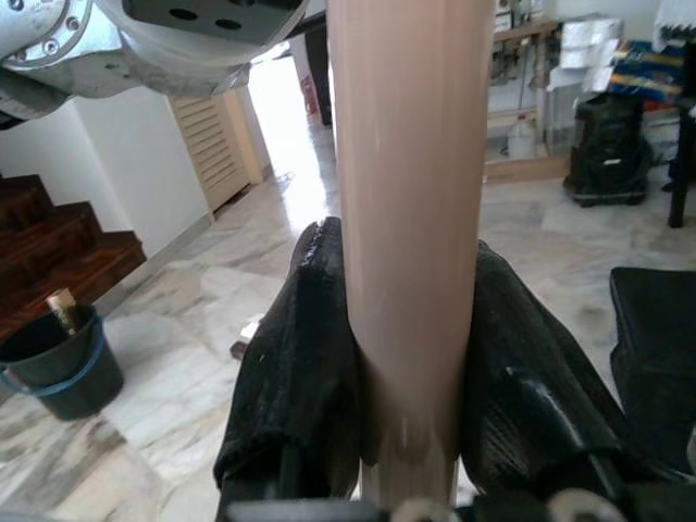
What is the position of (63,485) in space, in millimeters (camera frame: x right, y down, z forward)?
(-718, 566, 1095)

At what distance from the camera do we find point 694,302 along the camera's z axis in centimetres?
88.6

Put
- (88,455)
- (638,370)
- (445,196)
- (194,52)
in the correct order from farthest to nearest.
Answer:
(88,455)
(638,370)
(194,52)
(445,196)

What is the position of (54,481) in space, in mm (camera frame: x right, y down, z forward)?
(-750, 563, 1111)

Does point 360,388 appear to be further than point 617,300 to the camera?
No

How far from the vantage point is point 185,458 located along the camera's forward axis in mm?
1081

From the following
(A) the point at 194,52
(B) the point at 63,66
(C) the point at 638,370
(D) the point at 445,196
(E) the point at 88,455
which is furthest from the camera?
(E) the point at 88,455

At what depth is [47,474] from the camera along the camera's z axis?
1.138 metres

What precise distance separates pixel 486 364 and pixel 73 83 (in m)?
0.232

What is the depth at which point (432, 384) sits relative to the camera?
61 millimetres

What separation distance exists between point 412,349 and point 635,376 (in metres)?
0.997

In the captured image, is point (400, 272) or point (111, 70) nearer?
point (400, 272)

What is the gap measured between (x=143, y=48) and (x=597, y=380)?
189 millimetres

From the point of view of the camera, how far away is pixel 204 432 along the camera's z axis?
113.7cm

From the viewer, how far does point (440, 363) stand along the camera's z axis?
0.060 metres

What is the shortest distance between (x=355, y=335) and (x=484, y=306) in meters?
0.019

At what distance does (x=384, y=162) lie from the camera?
0.055 metres

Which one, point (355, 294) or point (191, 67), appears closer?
point (355, 294)

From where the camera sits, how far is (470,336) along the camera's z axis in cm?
6.2

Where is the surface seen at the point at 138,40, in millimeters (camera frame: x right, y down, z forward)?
(-80, -83, 164)

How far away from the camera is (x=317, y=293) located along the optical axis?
0.203 feet

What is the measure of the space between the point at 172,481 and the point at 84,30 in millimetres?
1095
